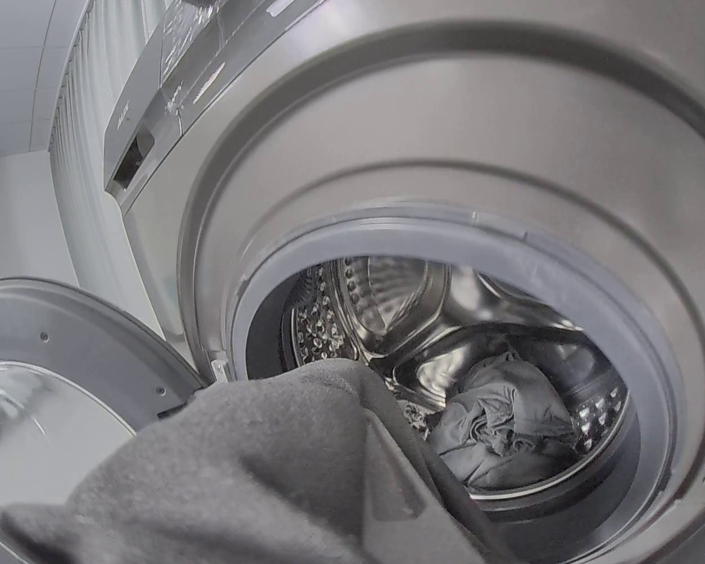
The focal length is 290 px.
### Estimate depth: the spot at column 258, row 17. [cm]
around 10.7 centimeters

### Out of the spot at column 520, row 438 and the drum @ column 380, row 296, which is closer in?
the spot at column 520, row 438

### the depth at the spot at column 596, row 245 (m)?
around 0.091 meters

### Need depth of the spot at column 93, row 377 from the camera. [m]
around 0.214 meters

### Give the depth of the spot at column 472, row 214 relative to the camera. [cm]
around 10.8 centimeters

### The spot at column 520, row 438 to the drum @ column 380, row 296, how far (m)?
around 0.304 meters

